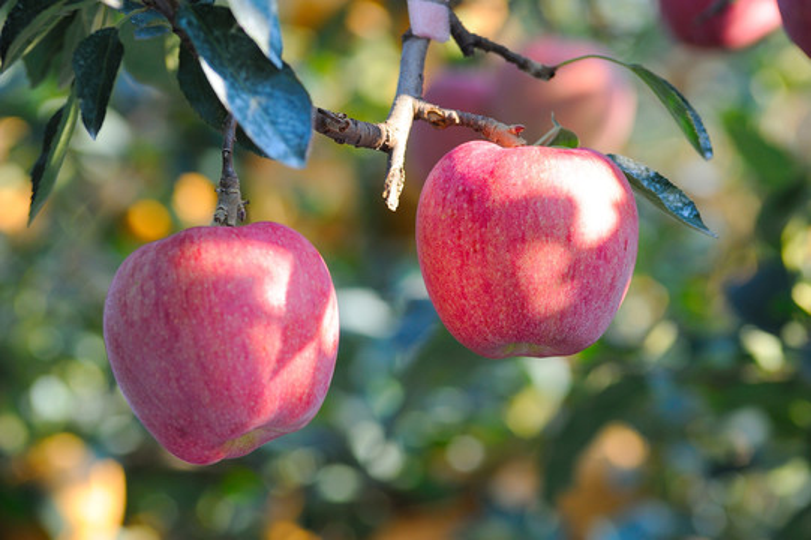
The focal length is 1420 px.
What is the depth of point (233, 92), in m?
0.436
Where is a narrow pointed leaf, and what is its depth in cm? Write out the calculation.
Position in the image: (667, 101)
Endpoints: (586, 54), (711, 143)
Size in the image = √((711 − 586)² + (143 − 54)²) = 153 px
Physical size ≈ 5.7 cm
Distance = focal length × physical size ÷ size in the image = 1420 × 5.7 ÷ 153 = 52.9 cm
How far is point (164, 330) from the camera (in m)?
0.488
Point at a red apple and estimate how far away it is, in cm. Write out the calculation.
Position in the image: (224, 336)
Endpoints: (146, 426), (305, 240)
Size in the image = √((305 − 146)² + (426 − 240)²) = 245 px
Physical size ≈ 8.5 cm
Distance = focal length × physical size ÷ size in the image = 1420 × 8.5 ÷ 245 = 49.3 cm
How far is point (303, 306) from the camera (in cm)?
50.4
